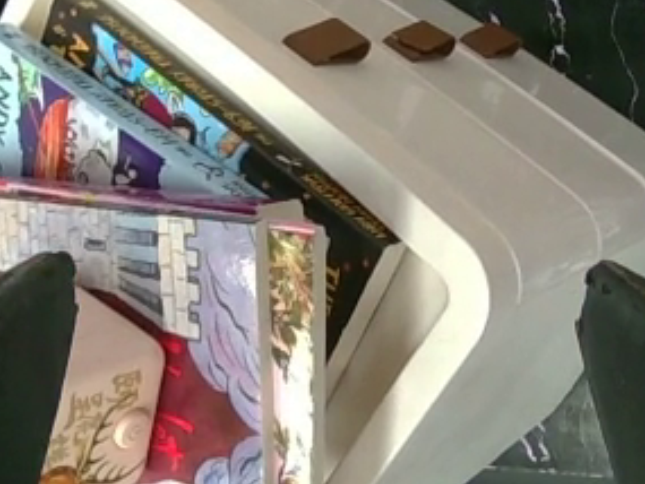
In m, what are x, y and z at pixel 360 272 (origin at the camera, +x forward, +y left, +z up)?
(0.309, -0.013, -0.010)

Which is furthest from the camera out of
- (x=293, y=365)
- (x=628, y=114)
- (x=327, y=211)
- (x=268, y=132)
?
(x=628, y=114)

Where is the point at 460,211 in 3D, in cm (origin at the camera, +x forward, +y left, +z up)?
(30.7, -4.8, 1.1)

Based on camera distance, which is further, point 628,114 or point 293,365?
point 628,114

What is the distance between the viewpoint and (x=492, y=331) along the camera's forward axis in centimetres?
30.2

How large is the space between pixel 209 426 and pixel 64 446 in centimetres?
4.4

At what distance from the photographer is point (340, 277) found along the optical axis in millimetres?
315

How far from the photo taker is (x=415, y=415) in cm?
30.7

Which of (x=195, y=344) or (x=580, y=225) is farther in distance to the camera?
(x=580, y=225)

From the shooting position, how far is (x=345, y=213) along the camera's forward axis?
312 millimetres

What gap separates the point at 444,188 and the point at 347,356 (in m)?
0.069

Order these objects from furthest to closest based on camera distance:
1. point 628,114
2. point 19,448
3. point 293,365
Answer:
point 628,114 → point 293,365 → point 19,448

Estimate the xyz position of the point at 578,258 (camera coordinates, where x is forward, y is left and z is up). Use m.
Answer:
(0.349, -0.101, -0.006)

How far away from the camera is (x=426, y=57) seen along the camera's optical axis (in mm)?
430

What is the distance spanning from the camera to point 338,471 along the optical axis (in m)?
0.324

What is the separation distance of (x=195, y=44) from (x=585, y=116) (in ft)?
0.745

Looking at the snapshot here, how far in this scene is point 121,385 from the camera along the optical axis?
0.276 metres

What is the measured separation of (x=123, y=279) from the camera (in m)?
0.301

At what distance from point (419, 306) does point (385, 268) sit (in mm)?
17

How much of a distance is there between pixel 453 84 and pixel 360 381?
0.167 metres

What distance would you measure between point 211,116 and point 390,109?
0.072 meters

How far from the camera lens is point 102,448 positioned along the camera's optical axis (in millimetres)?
282
